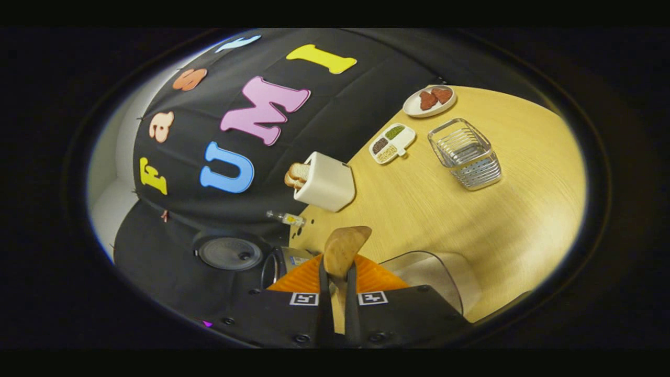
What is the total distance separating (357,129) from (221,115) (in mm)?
617

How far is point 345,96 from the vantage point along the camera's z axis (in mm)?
480

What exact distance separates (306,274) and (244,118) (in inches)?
26.69

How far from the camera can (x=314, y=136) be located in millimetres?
612

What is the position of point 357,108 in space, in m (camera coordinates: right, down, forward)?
(0.088, -0.424, 0.525)

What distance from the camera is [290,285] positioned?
0.085 metres

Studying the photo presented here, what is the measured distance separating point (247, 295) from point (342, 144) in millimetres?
693

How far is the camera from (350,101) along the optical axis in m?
0.498

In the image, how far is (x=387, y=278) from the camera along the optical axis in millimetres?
92

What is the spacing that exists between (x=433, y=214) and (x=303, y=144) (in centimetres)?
58.9

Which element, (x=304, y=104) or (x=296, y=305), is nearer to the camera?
(x=296, y=305)

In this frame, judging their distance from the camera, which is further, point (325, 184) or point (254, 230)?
point (254, 230)

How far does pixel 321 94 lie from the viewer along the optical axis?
18.20 inches

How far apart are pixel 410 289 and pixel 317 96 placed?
2.159ft

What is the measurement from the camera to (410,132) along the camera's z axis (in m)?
0.344

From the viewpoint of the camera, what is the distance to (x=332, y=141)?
64.1 centimetres

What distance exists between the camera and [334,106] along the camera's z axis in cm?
51.0

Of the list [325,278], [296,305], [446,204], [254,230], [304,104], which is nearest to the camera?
[296,305]

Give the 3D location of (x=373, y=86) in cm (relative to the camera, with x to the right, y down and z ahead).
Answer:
(15.4, -52.3, 44.2)

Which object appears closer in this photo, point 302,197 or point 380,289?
point 380,289

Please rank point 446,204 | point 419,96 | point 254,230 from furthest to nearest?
point 254,230, point 419,96, point 446,204

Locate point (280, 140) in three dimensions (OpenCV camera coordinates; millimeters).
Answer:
(-232, -295, 598)
